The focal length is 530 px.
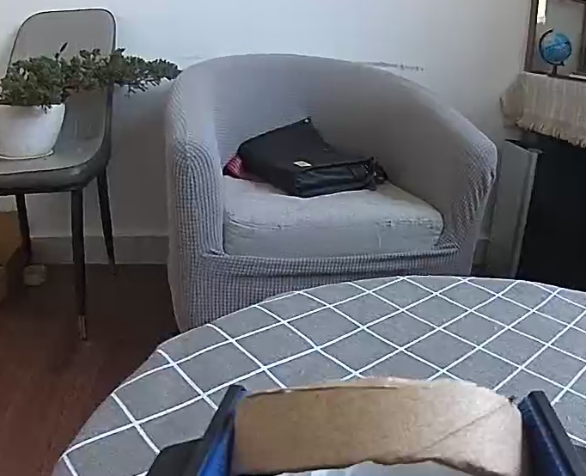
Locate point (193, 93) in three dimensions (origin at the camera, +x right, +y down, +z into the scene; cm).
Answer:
(-22.8, -32.1, 114.1)

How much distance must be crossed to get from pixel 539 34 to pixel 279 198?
1081 mm

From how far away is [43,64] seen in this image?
3.696ft

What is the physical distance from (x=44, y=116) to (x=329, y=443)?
1.348m

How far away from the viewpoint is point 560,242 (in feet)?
4.903

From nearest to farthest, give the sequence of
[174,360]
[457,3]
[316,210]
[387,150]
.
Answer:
[174,360], [316,210], [387,150], [457,3]

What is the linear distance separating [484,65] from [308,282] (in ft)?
3.311

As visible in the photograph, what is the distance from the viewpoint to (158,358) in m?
0.291

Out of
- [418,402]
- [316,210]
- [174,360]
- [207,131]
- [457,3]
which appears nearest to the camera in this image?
[418,402]

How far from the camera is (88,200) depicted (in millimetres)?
1621

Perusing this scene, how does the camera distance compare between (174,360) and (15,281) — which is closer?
(174,360)

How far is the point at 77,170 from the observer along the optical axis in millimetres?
1161

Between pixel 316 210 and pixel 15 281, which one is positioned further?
pixel 15 281

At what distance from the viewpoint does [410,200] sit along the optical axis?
3.956 feet

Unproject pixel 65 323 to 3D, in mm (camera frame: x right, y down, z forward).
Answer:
(-624, 220, 1330)

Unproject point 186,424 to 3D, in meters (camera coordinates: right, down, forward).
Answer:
(-0.054, 0.089, 0.243)

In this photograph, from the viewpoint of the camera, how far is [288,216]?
1.066 m

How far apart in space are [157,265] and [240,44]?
740 mm

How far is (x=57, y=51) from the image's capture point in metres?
1.384

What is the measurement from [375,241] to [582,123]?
2.280 ft

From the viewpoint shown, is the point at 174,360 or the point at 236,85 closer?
the point at 174,360

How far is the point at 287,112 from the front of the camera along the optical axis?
1.472 metres

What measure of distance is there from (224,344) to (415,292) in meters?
0.158
